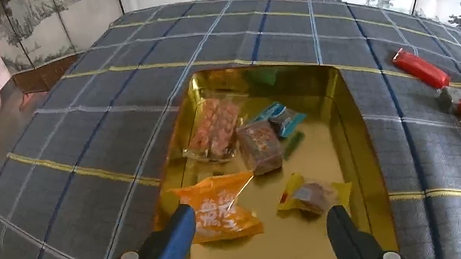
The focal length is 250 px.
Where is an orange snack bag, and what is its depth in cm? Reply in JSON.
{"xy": [221, 218], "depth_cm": 18.5}
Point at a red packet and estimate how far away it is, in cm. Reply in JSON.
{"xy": [404, 60], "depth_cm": 37.2}
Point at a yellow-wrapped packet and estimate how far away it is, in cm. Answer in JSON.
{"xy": [317, 197], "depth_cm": 20.8}
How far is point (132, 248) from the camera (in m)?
0.201
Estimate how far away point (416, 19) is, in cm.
55.0
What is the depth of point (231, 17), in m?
0.517
